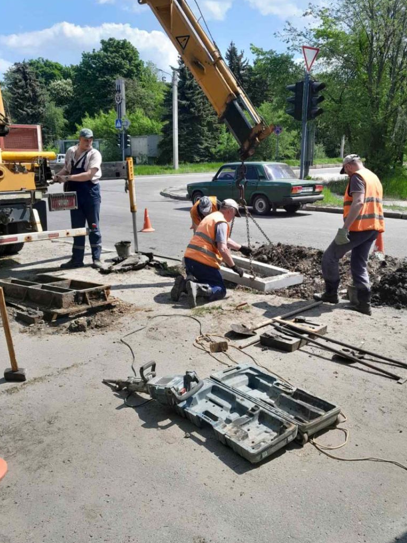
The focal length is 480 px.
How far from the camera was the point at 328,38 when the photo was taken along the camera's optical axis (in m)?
21.7

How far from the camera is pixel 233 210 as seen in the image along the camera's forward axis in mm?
6602

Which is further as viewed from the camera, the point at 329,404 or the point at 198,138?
the point at 198,138

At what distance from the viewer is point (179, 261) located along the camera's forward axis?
9.12 meters

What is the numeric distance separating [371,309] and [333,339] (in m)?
1.40

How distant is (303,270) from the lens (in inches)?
315

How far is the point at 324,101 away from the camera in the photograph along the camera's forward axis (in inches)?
864

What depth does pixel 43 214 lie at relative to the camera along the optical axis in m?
8.79

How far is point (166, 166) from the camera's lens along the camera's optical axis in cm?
4830

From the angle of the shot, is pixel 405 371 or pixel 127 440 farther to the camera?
pixel 405 371

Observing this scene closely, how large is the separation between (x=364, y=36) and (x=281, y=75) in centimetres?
429

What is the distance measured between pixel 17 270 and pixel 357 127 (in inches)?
662

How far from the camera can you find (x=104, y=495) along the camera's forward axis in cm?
292

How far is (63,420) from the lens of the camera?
379 centimetres

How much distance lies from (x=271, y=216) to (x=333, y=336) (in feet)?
32.2

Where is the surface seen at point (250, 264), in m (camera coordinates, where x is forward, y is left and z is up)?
(7.66, -0.74, 0.10)

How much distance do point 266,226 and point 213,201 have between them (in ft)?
18.5

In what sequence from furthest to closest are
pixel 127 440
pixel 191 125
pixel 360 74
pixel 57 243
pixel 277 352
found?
1. pixel 191 125
2. pixel 360 74
3. pixel 57 243
4. pixel 277 352
5. pixel 127 440

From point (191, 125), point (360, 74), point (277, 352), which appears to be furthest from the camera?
point (191, 125)

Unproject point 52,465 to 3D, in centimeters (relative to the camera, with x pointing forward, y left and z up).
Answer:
(323, 102, -131)

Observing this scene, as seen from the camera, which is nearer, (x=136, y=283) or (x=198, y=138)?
(x=136, y=283)

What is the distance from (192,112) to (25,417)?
50721 millimetres

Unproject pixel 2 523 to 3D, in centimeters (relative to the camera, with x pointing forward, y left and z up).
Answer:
(272, 115, -144)
